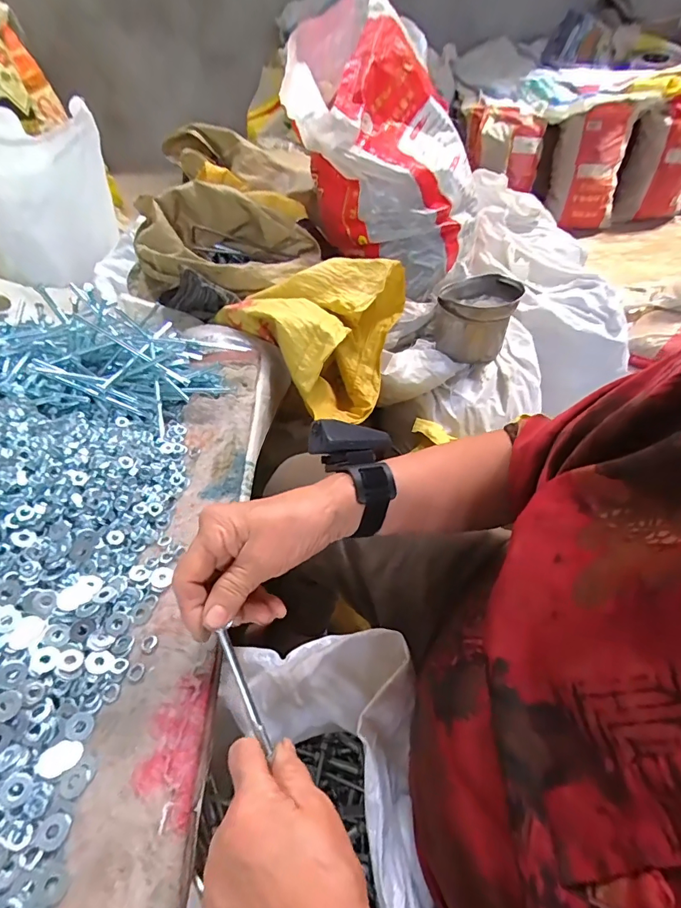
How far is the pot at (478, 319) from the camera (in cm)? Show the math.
Edge pixels: (437, 296), (522, 296)
Physical size ≈ 16.0 cm
Size in the image = 522 − 437 = 85 px
Focal length ≈ 440 px
Depth = focal length × physical size ÷ size in the image = 440 × 16.0 ÷ 85 = 82.8 cm
